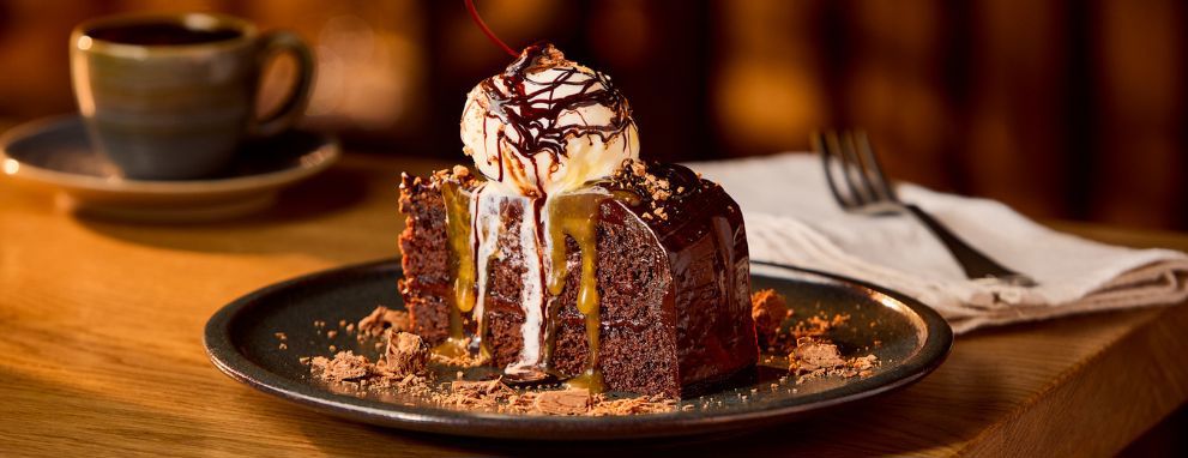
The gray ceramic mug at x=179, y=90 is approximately 67 millimetres in width.
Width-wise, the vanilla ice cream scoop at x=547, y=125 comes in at 52 millimetres.
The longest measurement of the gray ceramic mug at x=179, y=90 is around 95 millimetres.
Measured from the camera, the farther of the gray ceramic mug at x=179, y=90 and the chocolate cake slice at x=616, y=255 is the gray ceramic mug.
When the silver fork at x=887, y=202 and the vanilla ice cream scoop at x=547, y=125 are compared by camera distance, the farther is the silver fork.
